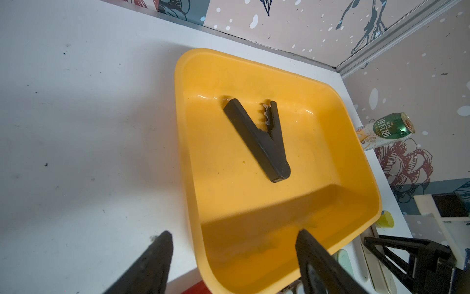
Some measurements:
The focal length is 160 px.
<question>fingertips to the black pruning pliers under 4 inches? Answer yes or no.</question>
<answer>no</answer>
